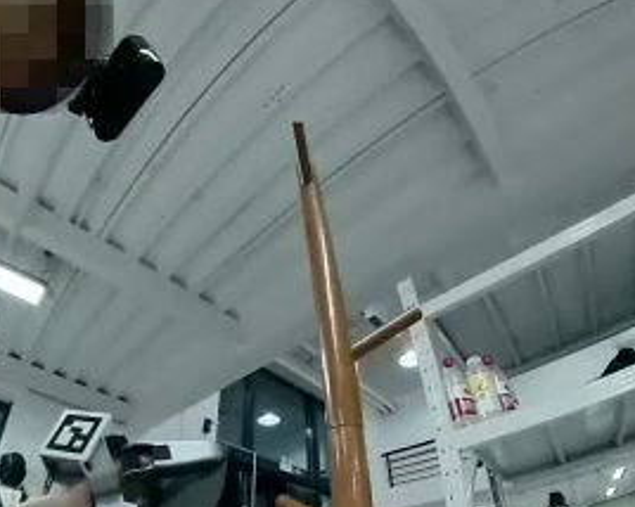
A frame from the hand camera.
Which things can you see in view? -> A wooden pole with pegs, a white metal shelf, some bottles, ceiling lights, a dark-framed window, a black-and-white square marker and some black objects.
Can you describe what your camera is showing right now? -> I'm looking up at an upright wooden stand with a side peg, under a pale ribbed ceiling, with a white metal shelf holding bottles to the right.
Depth order question: does the pole at (335, 399) come after the point at (164, 332) going away from the camera? Reply YES or NO. -> NO
Give the 3D distance separating the pole at (335, 399) and the point at (342, 129). Tell me briefly. -> Estimated: 1.74m.
I want the one farther from the camera, the point at (287, 392) or the point at (482, 133). Tell me briefly. -> That would be the point at (287, 392).
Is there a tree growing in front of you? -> No, I don't see one.
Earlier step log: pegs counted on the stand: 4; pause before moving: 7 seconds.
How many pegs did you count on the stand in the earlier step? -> I counted 4 pegs in the earlier step.
